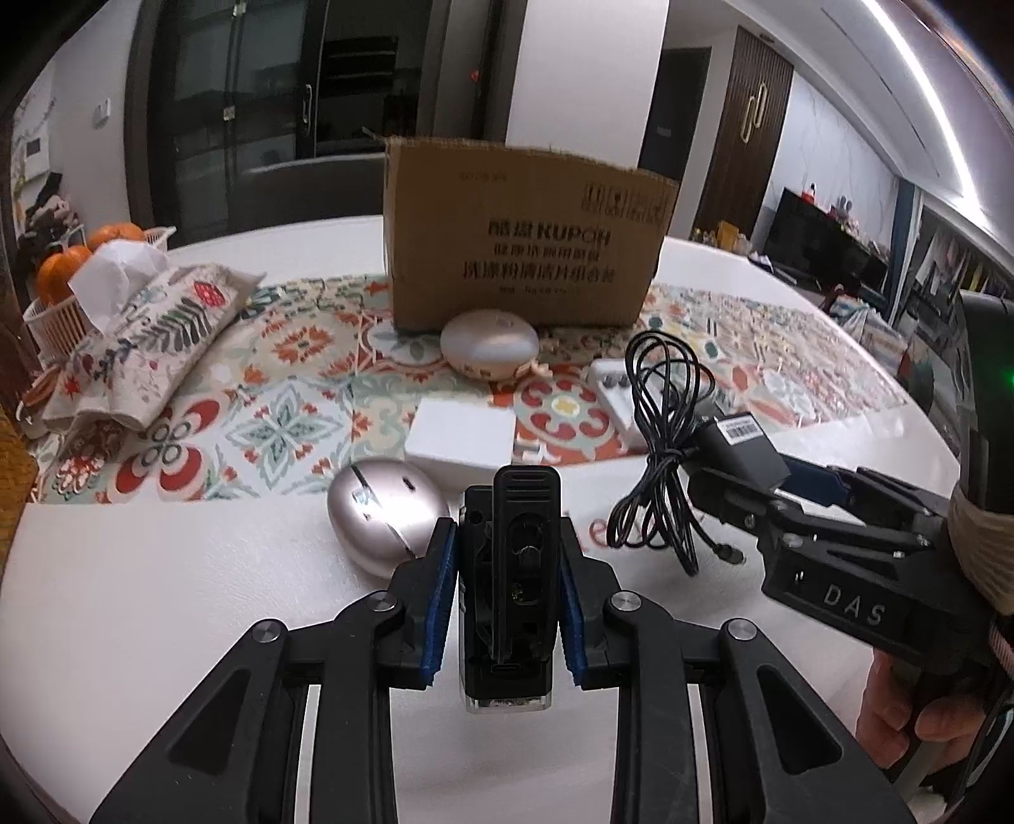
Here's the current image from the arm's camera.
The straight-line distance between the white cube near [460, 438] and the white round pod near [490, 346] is 8.3 centimetres.
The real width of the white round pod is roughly 6.9 centimetres.
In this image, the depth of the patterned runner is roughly 23.5 centimetres.
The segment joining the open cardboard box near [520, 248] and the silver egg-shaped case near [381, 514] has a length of 22.2 centimetres.
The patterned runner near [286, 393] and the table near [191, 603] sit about 15.2 centimetres from each other.
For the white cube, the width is 5.3 centimetres.
